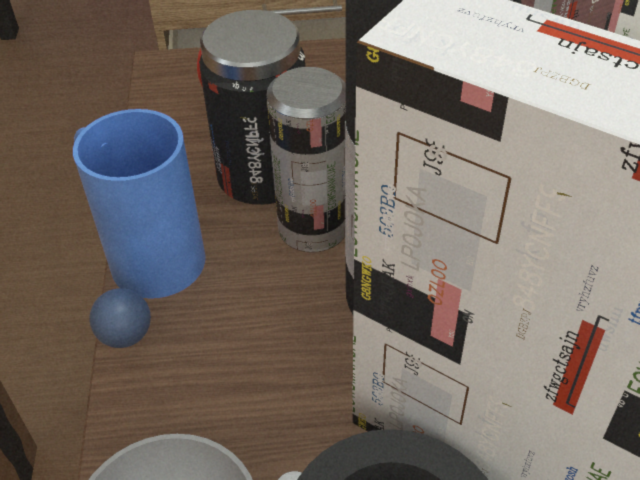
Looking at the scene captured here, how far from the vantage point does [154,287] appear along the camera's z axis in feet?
1.891

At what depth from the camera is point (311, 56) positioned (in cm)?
78.3

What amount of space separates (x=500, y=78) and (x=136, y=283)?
35.4 cm

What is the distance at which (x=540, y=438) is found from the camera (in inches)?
15.90

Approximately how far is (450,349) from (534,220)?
0.352 ft

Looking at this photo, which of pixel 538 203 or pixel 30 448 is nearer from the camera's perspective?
pixel 538 203

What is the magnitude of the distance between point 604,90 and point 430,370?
0.187 meters

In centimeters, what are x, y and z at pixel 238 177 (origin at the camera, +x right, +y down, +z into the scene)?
(-6.2, -4.7, 62.2)

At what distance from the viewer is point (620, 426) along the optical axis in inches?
14.25

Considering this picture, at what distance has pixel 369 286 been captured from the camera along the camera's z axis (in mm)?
406

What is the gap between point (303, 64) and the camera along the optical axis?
579 millimetres

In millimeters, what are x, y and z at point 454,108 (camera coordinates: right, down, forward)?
(49, -48, 301)

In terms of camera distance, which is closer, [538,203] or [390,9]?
[538,203]

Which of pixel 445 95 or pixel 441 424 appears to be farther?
pixel 441 424

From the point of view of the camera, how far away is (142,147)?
0.569m

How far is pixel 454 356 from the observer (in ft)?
1.319

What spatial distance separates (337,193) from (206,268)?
0.114 m
